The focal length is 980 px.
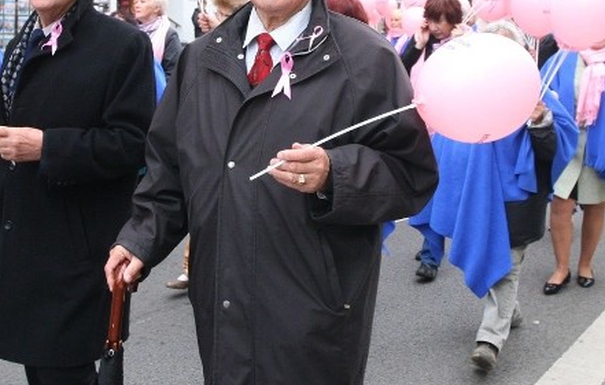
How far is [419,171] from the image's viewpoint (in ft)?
8.47

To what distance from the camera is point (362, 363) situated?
2695mm

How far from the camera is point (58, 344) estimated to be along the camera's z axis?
316cm

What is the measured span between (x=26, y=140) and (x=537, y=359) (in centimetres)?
311

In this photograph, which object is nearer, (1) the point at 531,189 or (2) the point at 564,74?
(1) the point at 531,189

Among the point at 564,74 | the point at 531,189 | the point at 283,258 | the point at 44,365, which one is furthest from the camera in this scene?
the point at 564,74

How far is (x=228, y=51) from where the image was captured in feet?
8.53

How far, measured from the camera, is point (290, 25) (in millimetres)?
2597

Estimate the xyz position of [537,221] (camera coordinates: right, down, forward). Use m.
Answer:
(1.24, 0.15, 5.13)

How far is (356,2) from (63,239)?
3.23 meters

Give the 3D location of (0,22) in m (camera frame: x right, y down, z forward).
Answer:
(-5.16, -2.92, 17.06)

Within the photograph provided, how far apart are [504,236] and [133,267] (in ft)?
8.91

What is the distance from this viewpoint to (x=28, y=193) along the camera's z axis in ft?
10.4

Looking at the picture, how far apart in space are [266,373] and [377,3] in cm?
850

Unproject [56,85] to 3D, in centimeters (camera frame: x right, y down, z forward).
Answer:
(-78, -34, 316)

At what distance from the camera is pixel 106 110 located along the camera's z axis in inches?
125

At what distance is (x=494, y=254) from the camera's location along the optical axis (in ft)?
16.1

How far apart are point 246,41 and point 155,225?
556 millimetres

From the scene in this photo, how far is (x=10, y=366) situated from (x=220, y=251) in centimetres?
274

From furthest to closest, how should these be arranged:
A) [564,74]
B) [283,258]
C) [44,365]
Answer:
1. [564,74]
2. [44,365]
3. [283,258]

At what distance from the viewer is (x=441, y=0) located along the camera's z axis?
5.93m

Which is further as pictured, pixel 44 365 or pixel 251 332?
pixel 44 365

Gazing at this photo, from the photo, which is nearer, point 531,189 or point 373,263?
point 373,263
